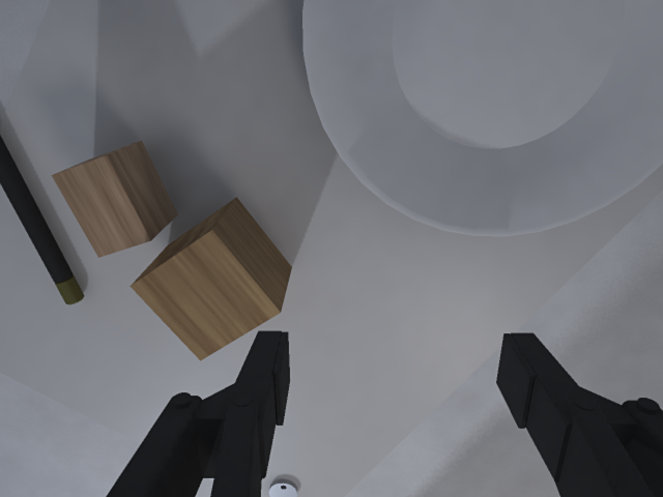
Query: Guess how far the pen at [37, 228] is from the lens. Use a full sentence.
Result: Seen from the camera, the pen at [37, 228] lies at a depth of 9.6 inches.
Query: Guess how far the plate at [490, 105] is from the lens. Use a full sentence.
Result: Seen from the camera, the plate at [490, 105] lies at a depth of 8.6 inches.
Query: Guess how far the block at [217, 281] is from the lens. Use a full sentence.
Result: Seen from the camera, the block at [217, 281] lies at a depth of 8.2 inches.
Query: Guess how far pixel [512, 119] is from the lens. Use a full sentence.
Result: Seen from the camera, pixel [512, 119] lies at a depth of 8.7 inches.
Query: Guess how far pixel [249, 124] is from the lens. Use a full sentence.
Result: Seen from the camera, pixel [249, 124] lies at a depth of 9.0 inches.
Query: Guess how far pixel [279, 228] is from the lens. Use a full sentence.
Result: Seen from the camera, pixel [279, 228] lies at a depth of 9.8 inches.
